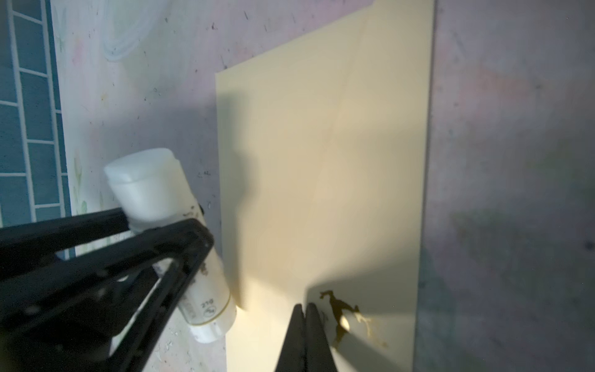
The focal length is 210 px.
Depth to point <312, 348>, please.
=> 6.8 cm
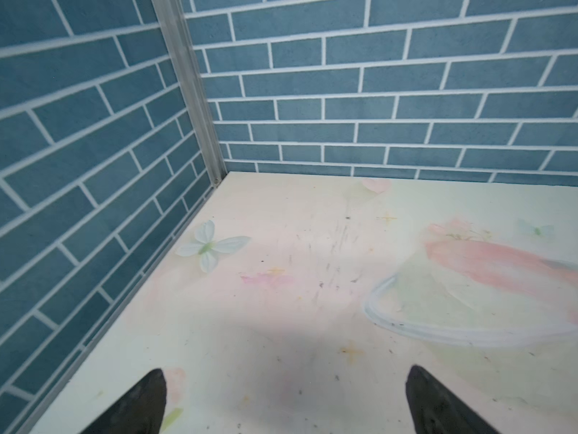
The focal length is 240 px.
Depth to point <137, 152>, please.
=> 38.9 cm
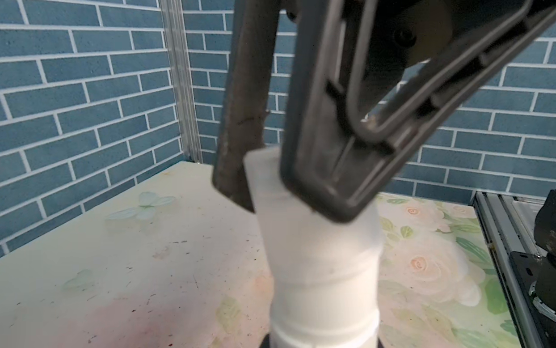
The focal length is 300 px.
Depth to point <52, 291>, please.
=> 43.8 cm
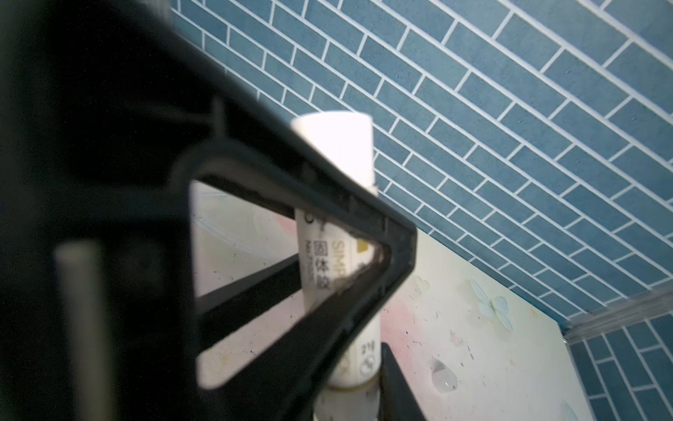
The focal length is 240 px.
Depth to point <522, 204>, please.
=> 48.8 cm
